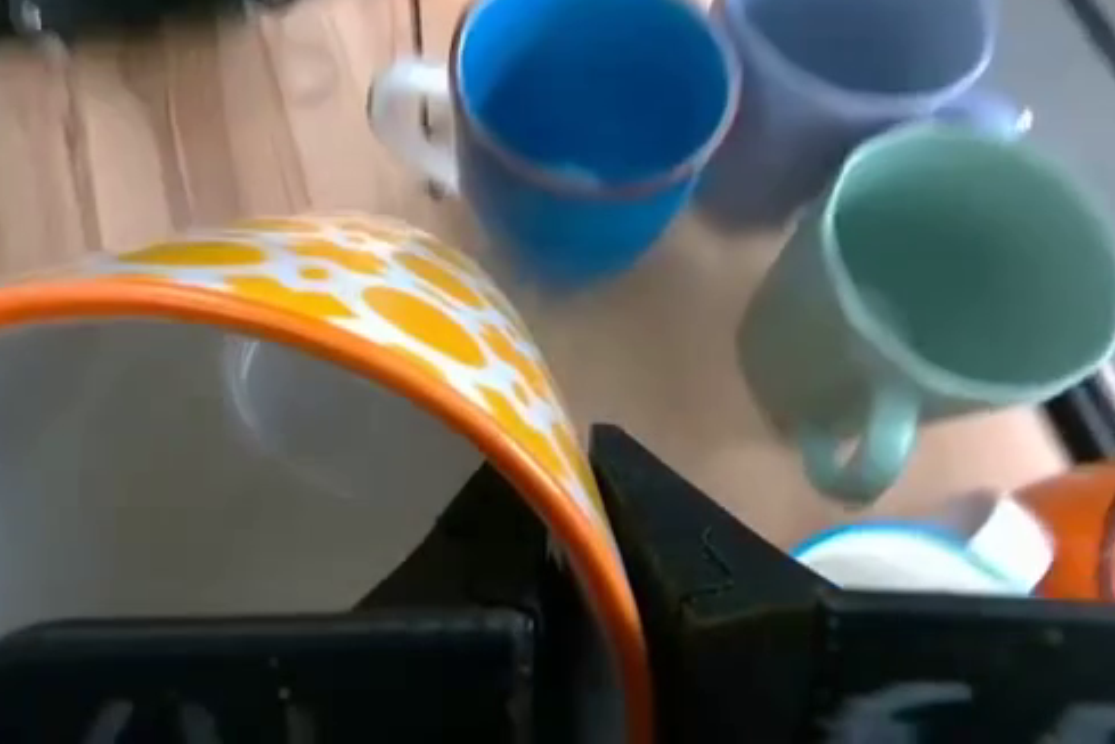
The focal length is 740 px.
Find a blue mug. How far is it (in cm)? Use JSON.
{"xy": [587, 81], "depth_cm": 26.5}
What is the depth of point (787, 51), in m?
0.298
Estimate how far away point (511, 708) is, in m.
0.036
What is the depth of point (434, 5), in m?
0.416
